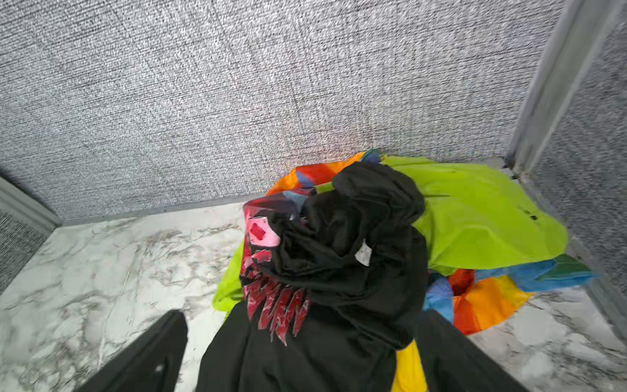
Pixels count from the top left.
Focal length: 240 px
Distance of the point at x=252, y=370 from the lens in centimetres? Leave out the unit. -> 25.3
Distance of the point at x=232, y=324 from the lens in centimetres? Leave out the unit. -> 28.8
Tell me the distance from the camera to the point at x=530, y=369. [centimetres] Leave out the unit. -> 29.9
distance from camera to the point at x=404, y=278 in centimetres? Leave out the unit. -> 27.1
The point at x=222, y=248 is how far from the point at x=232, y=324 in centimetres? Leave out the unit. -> 23.5
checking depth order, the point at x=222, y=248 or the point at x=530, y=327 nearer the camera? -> point at x=530, y=327
